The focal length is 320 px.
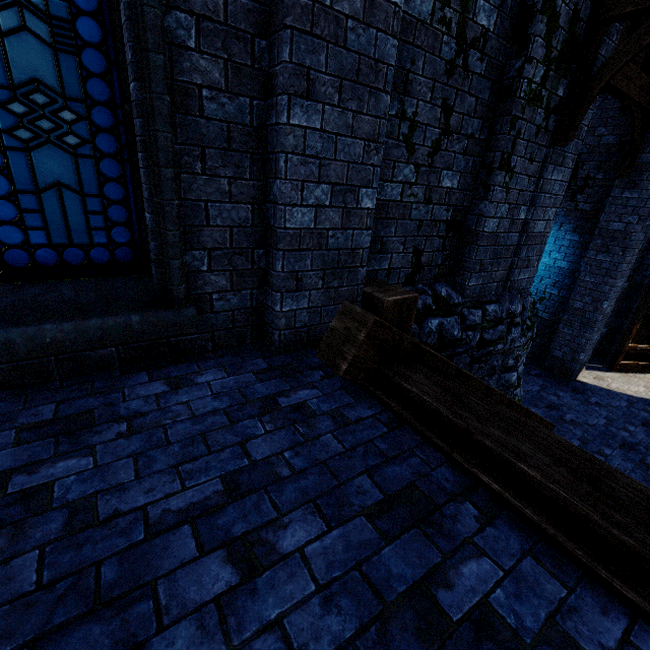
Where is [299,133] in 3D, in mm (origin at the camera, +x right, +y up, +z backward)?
(-197, 1454, -2469)

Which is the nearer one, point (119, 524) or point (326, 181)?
point (119, 524)

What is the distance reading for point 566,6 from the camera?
353cm

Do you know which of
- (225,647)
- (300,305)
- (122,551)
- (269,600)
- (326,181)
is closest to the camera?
(225,647)

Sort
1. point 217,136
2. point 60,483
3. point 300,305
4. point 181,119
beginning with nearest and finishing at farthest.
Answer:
1. point 60,483
2. point 181,119
3. point 217,136
4. point 300,305

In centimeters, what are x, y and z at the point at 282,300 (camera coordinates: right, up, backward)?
(-38, 23, -295)

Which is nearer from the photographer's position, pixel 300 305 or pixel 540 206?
pixel 300 305

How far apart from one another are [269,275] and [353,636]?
2467 mm

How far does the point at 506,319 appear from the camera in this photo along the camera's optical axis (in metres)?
5.13

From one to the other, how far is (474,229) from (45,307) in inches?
181

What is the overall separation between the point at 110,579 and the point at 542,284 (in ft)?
37.5

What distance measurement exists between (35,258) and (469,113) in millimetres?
4491

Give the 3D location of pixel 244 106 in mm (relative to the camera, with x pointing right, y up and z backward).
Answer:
(-608, 1649, -2449)

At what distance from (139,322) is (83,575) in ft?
4.88

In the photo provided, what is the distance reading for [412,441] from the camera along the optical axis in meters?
2.18

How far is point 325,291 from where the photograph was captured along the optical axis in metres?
3.18

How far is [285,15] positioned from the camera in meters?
2.16

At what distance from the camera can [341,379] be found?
111 inches

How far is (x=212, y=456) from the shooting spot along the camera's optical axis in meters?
1.92

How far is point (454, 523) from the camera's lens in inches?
65.4

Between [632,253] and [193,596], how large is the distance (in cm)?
1085

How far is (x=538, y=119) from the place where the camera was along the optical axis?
4.00 meters

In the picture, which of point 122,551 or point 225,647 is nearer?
point 225,647
